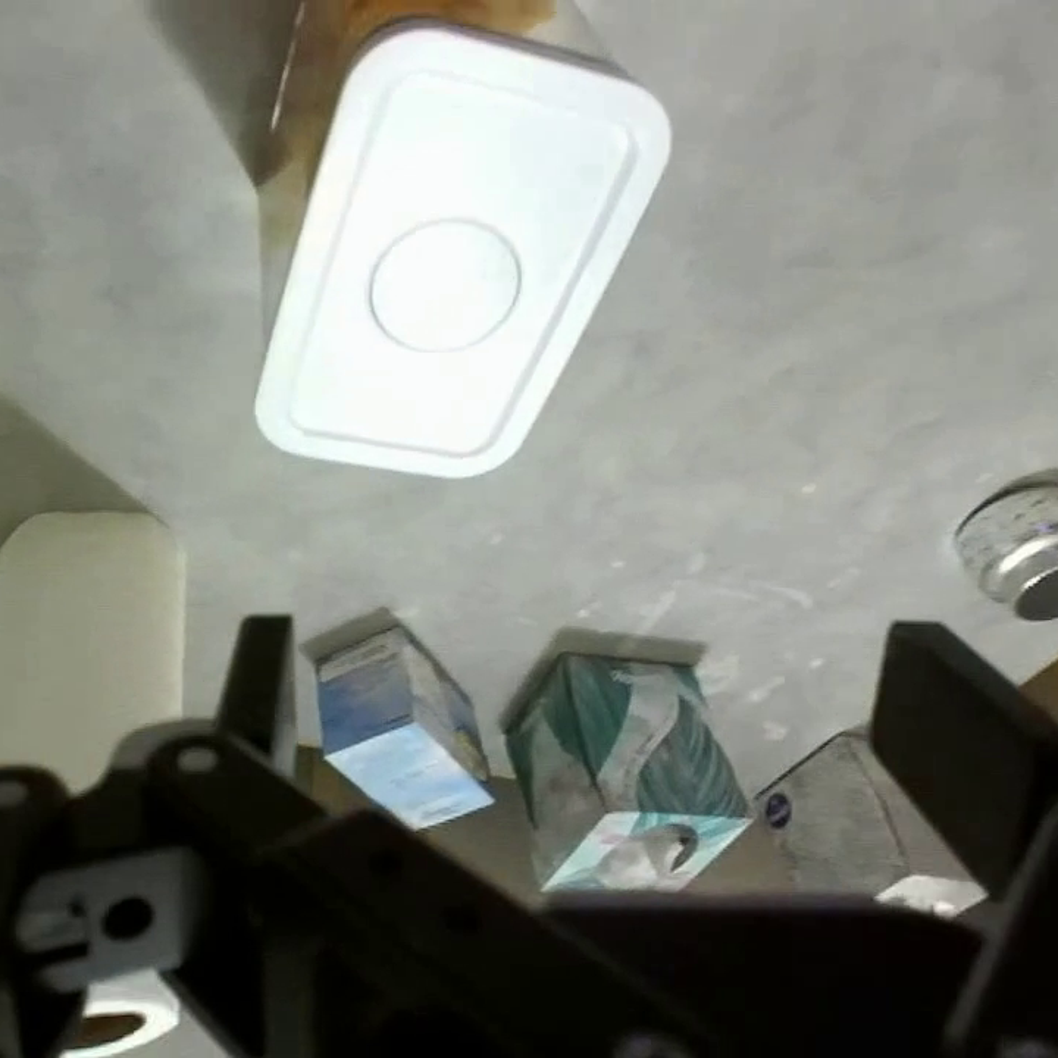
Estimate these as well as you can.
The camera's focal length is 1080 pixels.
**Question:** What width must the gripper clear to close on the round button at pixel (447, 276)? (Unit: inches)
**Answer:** 2.0 inches

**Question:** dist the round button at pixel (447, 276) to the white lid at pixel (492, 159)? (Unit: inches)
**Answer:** 1.7 inches

